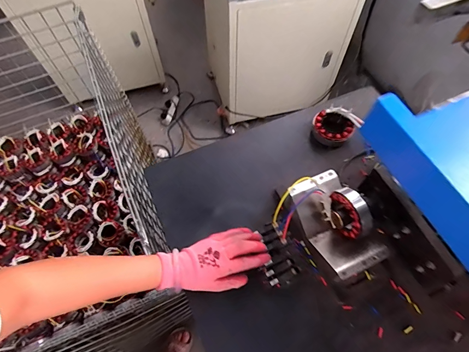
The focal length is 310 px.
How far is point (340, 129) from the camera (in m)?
0.660
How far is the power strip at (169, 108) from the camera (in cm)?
171.5
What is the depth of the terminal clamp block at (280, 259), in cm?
54.4
